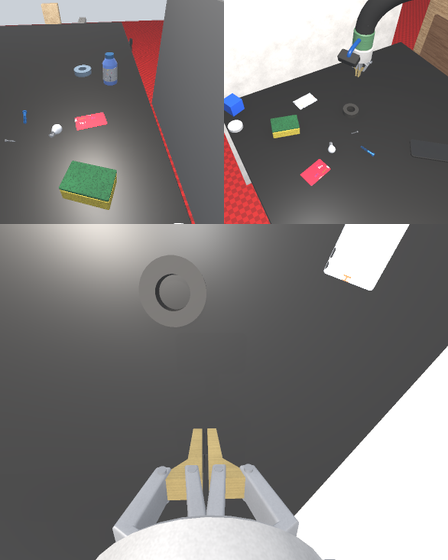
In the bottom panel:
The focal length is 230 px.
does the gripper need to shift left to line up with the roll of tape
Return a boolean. true
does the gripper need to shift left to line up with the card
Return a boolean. false
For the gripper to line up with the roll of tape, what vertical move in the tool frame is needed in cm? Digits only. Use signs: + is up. 9.1
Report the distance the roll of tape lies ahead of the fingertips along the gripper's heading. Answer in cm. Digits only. 9.5
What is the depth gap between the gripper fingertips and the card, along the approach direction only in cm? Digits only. 10.9
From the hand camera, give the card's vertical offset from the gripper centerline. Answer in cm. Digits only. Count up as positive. 13.5
